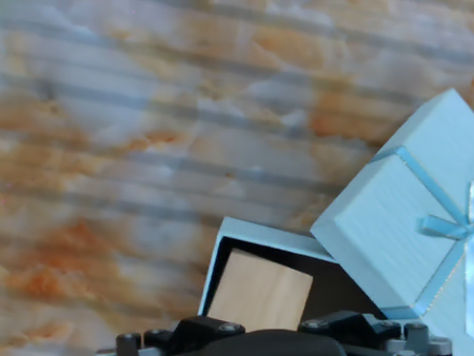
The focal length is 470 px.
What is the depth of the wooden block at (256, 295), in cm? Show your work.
Real size ≈ 5.8 cm
Endpoints: (220, 282), (302, 311)
Apparent size = sqrt((302 - 220)^2 + (311 - 282)^2) = 87 px
Distance = focal length * real size / apparent size = 470 * 5.8 / 87 = 31.3 cm
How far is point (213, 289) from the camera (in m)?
0.321
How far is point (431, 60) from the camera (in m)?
0.372
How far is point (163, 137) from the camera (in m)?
0.365
